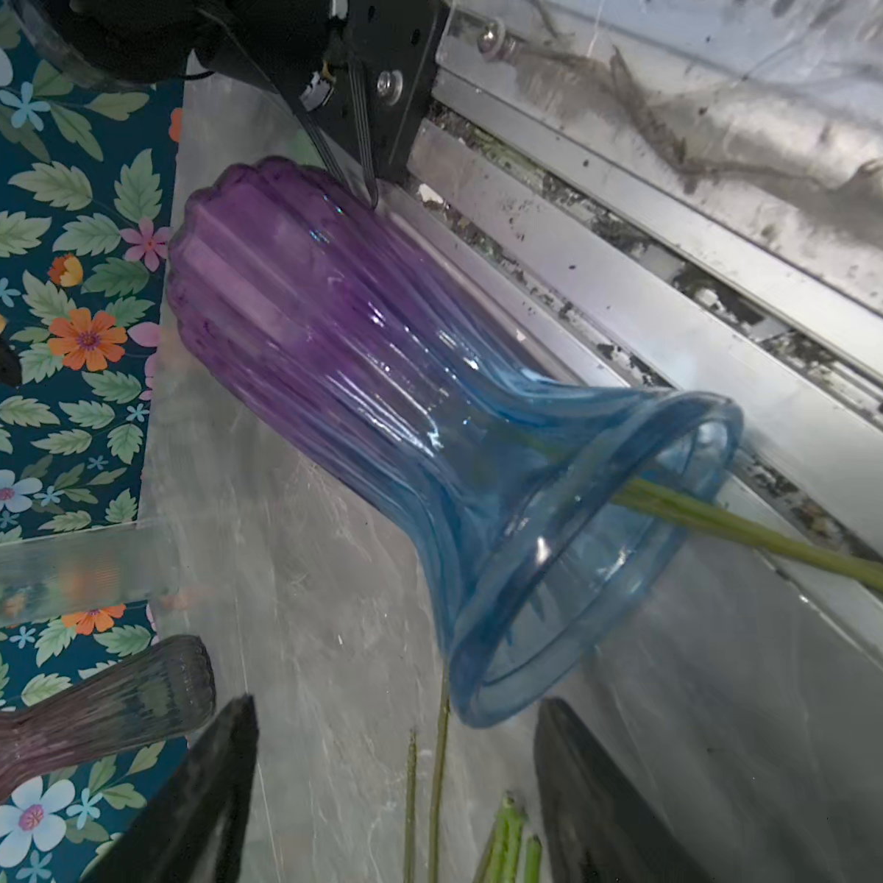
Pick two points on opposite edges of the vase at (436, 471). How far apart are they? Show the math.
Real size ≈ 21.3 cm
Edge pixels: (178, 327), (647, 589)
Size in the image = √((647 − 178)² + (589 − 327)²) = 537 px
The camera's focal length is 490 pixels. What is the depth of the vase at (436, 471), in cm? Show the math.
Depth = focal length × real size ÷ size in the image = 490 × 21.3 ÷ 537 = 19.4 cm
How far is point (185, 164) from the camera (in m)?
0.495
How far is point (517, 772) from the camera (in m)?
0.221
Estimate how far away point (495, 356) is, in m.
0.197
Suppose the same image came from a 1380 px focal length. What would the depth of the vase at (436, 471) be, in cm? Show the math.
Depth = focal length × real size ÷ size in the image = 1380 × 21.3 ÷ 537 = 54.7 cm
